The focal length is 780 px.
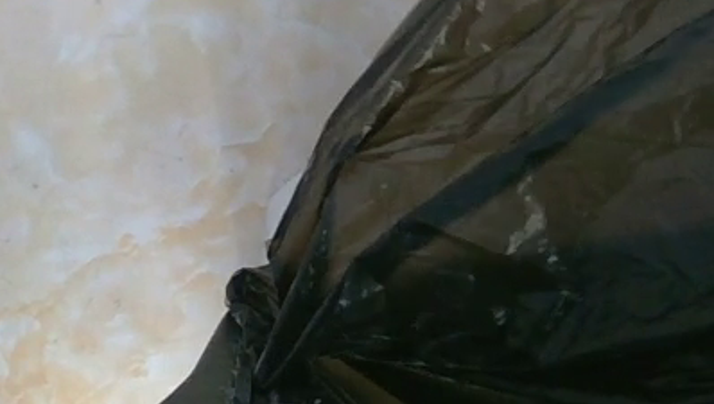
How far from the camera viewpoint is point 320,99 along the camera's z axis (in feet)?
1.145

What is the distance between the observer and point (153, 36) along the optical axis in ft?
1.043

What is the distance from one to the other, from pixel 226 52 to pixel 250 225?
0.075 metres

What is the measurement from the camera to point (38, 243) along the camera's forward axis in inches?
11.50

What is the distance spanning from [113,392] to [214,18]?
0.162 meters

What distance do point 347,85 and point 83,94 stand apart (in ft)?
0.386

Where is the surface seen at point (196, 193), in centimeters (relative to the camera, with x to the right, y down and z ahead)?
(-6.8, -0.4, 32.2)

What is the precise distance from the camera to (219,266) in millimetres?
323

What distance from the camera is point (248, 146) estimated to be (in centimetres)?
33.3

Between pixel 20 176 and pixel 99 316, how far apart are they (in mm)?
64

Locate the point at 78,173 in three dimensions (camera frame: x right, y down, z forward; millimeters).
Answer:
(-112, -12, 301)

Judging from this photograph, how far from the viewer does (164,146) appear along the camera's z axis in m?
0.317

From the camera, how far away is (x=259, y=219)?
0.333m

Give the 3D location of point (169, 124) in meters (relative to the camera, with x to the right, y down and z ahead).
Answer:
(-0.079, -0.032, 0.318)

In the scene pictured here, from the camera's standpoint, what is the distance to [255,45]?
33.8cm

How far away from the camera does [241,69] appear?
33.4cm
